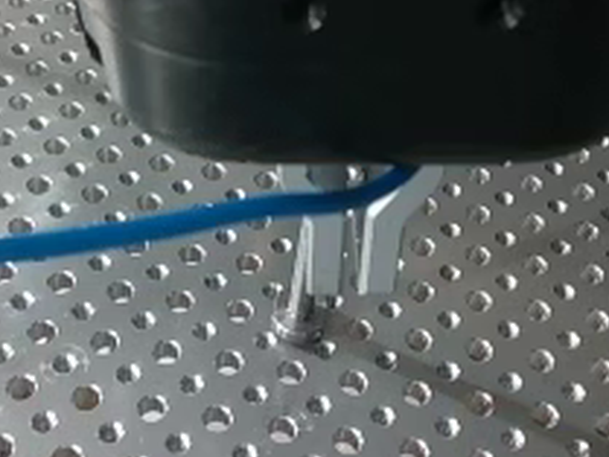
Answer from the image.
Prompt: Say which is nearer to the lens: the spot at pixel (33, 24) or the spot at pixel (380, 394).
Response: the spot at pixel (380, 394)

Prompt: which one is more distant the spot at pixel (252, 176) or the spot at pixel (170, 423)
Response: the spot at pixel (252, 176)

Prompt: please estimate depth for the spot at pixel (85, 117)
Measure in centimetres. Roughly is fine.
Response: 34 cm

